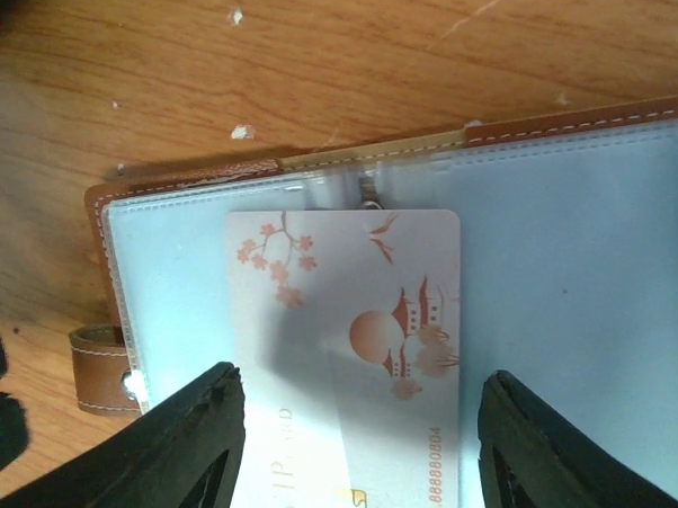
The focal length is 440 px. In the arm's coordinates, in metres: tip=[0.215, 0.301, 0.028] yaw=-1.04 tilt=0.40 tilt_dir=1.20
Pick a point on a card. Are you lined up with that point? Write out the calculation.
Card: pixel (344, 296)
Where the gripper would land: (372, 374)
Offset right in the image ≈ -0.007 m
Offset up in the image ≈ 0.018 m
Image right, in the arm's axes = (cos(yaw), sin(yaw)) = (cos(-1.04), sin(-1.04)) = (0.506, -0.862)
Image up, in the arm's axes = (-sin(yaw), cos(yaw)) = (0.862, 0.506)
Move = offset right * image right + offset up * image up = -0.007 * (0.506, -0.862) + 0.018 * (0.862, 0.506) = (0.012, 0.015) m
Target = tip + move = (0.215, 0.301) + (0.012, 0.015) = (0.227, 0.316) m
Length of the move = sqrt(0.012^2 + 0.015^2) = 0.019 m
Lined up (within 0.02 m)? 0.019 < 0.02, so yes
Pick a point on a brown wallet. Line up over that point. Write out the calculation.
Brown wallet: pixel (101, 366)
Where the gripper would land: (372, 374)
Offset right in the image ≈ -0.077 m
Offset up in the image ≈ -0.007 m
Image right, in the arm's axes = (cos(yaw), sin(yaw)) = (cos(-1.04), sin(-1.04)) = (0.506, -0.862)
Image up, in the arm's axes = (-sin(yaw), cos(yaw)) = (0.862, 0.506)
Move = offset right * image right + offset up * image up = -0.077 * (0.506, -0.862) + (-0.007) * (0.862, 0.506) = (-0.045, 0.063) m
Target = tip + move = (0.215, 0.301) + (-0.045, 0.063) = (0.170, 0.364) m
Length of the move = sqrt((-0.045)^2 + 0.063^2) = 0.077 m
Lined up before moving (within 0.02 m)? 0.077 >= 0.02, so no
